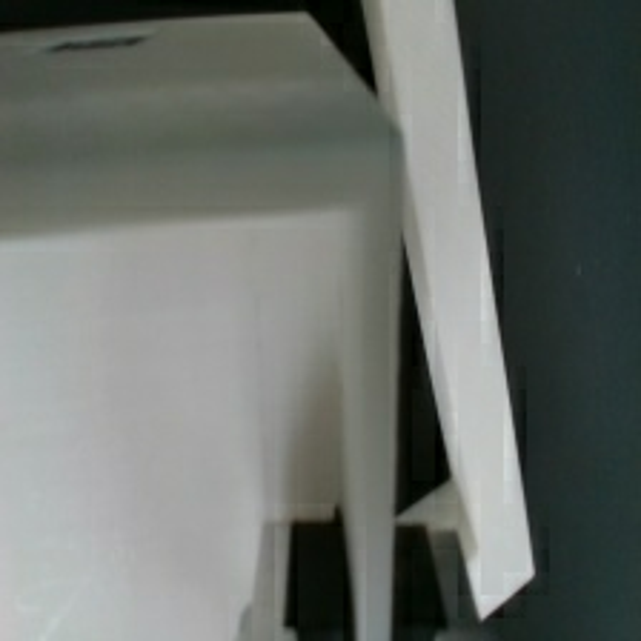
What distance separates pixel <473, 453> from the camera? Answer in cm.
Answer: 17
How far from the camera would you say pixel <505, 476> is? Answer in cm.
Answer: 18
From where this photo was taken, how far away is pixel <582, 187>? Answer in cm.
Answer: 18
Given pixel <605, 462> and pixel <536, 38>, return the one closer to the camera.
Answer: pixel <536, 38>
need distance pixel <505, 476> to pixel <536, 38>
Answer in cm.
Answer: 9
Taking 10 cm as the threshold, is pixel <625, 367> beyond it from the camera?
Answer: yes
the depth at pixel <588, 593>? Answer in cm.
Answer: 23
